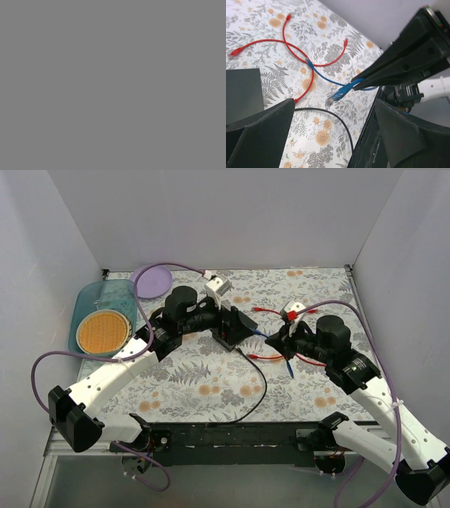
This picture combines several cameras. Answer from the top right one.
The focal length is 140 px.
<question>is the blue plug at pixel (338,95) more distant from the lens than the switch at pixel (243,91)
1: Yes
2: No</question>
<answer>2</answer>
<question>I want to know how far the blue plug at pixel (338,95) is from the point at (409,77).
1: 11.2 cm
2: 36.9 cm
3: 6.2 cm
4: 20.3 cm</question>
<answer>1</answer>
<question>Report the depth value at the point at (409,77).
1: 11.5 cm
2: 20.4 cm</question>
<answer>2</answer>
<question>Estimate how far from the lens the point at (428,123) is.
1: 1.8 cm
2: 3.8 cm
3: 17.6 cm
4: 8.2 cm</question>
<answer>4</answer>
